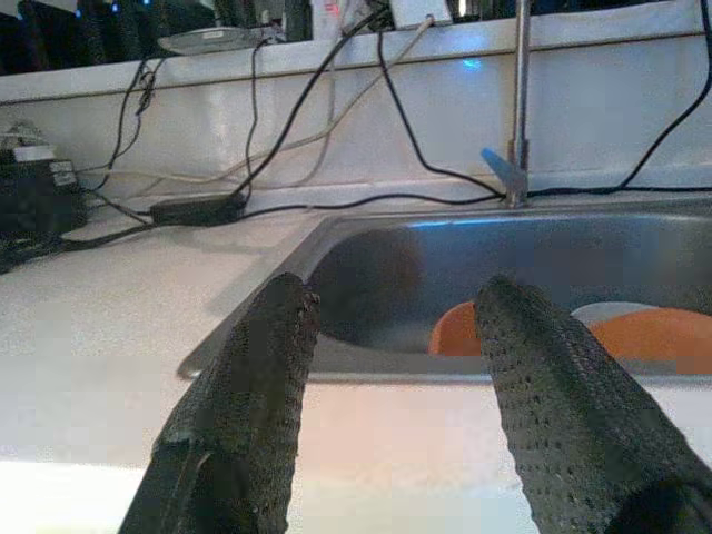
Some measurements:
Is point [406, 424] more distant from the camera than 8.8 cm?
yes
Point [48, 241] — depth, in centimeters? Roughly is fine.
57 cm
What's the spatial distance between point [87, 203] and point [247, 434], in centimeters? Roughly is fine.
82 cm
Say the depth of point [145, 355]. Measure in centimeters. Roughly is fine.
29 cm
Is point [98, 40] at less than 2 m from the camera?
yes
